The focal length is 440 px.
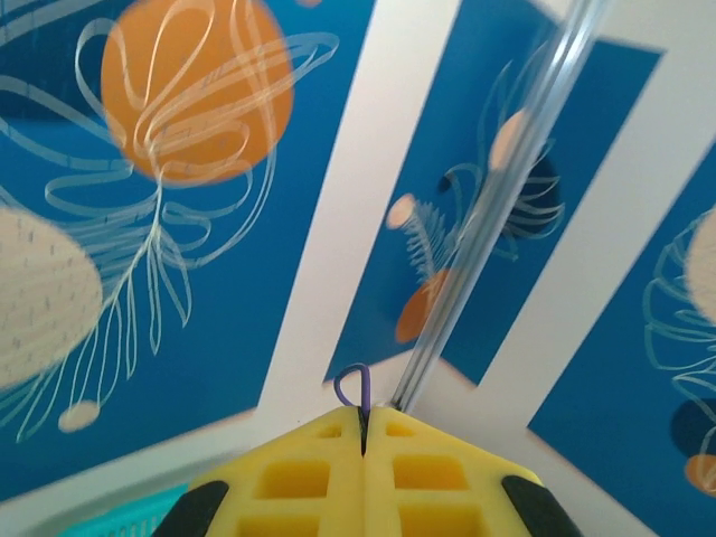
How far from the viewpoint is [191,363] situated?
492 mm

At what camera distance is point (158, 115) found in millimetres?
335

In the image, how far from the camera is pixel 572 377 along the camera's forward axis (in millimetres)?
721

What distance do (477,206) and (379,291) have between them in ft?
0.772

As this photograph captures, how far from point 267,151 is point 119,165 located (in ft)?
0.433

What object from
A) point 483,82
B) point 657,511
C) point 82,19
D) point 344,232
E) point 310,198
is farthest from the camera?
point 657,511

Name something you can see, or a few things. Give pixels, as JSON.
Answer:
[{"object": "thin dark cable", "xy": [355, 387]}]

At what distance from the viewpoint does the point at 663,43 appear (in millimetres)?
598

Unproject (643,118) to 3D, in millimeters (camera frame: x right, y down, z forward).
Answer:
(407, -214, 622)

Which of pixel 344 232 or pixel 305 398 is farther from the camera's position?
pixel 305 398

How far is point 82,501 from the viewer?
0.485m

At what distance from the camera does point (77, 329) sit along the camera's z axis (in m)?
0.379

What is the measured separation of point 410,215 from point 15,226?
18.04 inches

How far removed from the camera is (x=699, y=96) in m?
0.577

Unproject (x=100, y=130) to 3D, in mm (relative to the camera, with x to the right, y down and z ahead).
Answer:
(-186, -99, 314)

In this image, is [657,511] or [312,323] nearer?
[312,323]

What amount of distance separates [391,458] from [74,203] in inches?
13.59

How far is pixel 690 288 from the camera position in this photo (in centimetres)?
60.1
